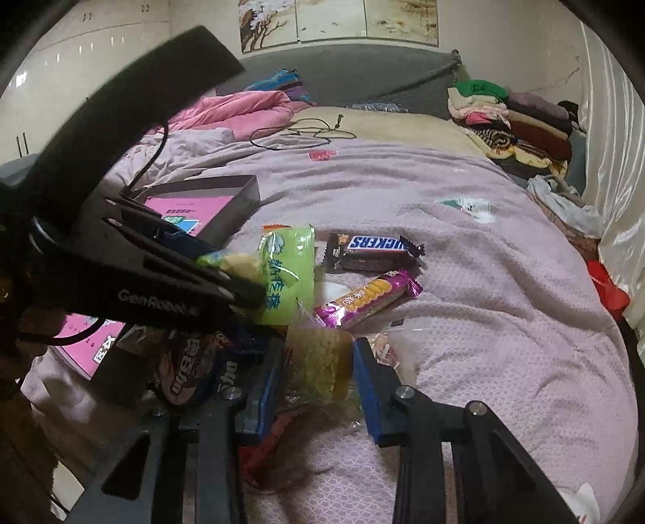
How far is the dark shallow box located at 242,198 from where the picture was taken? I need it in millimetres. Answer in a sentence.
The dark shallow box located at 242,198 lies at roughly 276 millimetres from the camera.
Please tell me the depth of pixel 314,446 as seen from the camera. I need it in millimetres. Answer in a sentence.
Seen from the camera, pixel 314,446 lies at a depth of 110 millimetres.
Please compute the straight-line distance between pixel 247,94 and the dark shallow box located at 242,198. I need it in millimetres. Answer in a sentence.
In the real scene, pixel 247,94 and the dark shallow box located at 242,198 are separated by 947 millimetres, point to point.
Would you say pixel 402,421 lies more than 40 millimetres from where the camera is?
yep
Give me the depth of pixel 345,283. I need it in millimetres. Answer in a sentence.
Looking through the camera, pixel 345,283 is about 189 millimetres away.
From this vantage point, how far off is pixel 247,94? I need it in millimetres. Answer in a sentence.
The z-distance from the camera to pixel 247,94 is 832 millimetres.
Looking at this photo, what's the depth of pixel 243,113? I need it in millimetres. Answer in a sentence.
From the viewpoint of this photo, pixel 243,113 is 791 millimetres away.
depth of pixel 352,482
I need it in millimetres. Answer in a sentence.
Judging by eye, pixel 352,482 is 93 millimetres from the camera.
